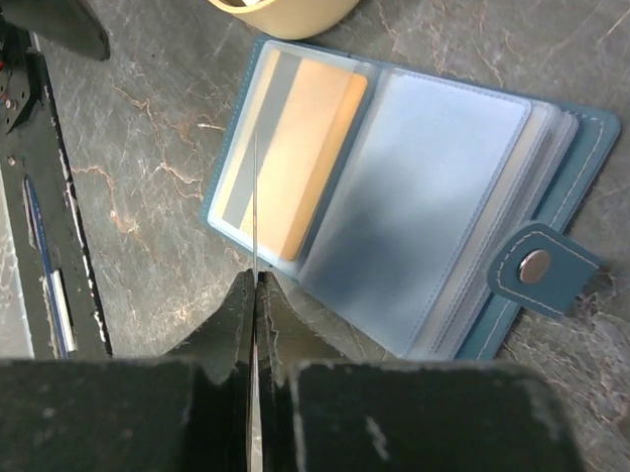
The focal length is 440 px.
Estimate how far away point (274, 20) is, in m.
0.179
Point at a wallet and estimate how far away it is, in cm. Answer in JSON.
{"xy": [403, 179], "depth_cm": 16.2}
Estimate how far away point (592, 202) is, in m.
0.135
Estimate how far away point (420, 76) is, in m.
0.156
